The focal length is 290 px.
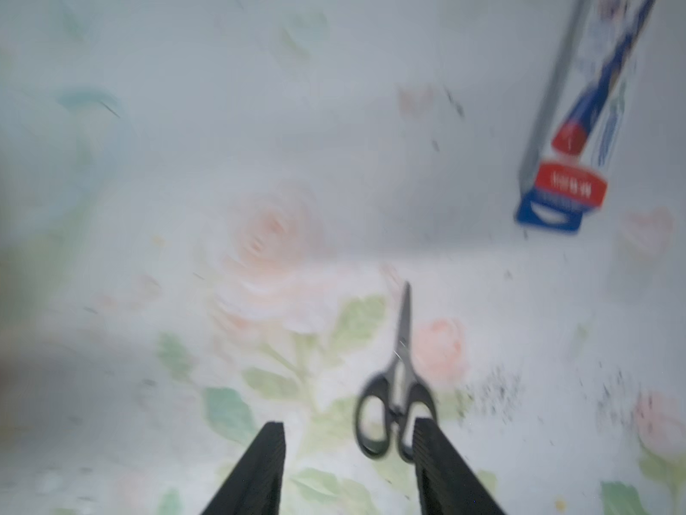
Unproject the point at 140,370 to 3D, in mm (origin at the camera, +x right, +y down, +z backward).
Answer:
(-158, 83, -221)

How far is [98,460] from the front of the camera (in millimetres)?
216

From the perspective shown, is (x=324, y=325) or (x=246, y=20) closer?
(x=324, y=325)

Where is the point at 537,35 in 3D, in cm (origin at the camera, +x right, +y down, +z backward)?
(15.6, -16.6, -23.8)

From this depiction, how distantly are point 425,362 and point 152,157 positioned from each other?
268 mm

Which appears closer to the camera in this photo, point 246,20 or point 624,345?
point 624,345

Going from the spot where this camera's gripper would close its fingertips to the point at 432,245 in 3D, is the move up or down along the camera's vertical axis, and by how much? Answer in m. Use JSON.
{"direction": "up", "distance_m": 0.061}

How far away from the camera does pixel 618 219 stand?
0.221m

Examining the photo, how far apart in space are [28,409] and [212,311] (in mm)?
164

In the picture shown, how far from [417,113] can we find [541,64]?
104 millimetres

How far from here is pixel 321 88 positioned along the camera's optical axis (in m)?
0.239

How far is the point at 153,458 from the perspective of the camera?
0.214 meters

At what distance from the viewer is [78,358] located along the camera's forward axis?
22.4cm

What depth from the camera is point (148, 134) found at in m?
0.241

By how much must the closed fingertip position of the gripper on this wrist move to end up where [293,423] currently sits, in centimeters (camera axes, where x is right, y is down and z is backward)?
(-3.6, 6.4, -11.9)

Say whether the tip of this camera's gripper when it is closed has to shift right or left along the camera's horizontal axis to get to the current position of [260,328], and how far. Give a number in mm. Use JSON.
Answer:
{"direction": "left", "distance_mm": 63}

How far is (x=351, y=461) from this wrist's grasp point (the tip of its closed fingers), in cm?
14.5

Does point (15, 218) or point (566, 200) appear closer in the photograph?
point (566, 200)

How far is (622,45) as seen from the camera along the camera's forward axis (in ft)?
0.712

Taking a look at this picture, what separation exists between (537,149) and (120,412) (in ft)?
1.227

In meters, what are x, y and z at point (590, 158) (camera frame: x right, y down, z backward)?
(0.176, -0.065, -0.209)

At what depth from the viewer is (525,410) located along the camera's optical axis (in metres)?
0.210

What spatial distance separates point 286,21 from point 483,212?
0.219 m

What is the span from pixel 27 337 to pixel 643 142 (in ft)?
1.660

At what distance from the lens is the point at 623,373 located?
21.1 cm
